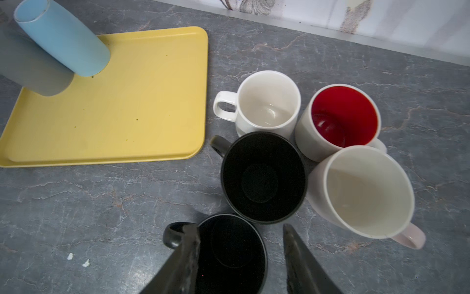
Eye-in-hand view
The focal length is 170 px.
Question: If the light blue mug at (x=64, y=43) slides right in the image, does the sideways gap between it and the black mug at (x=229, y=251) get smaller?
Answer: yes

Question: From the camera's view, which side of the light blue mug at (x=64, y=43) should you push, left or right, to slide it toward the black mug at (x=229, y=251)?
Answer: left

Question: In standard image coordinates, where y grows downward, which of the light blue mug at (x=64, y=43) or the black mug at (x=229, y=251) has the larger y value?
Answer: the black mug

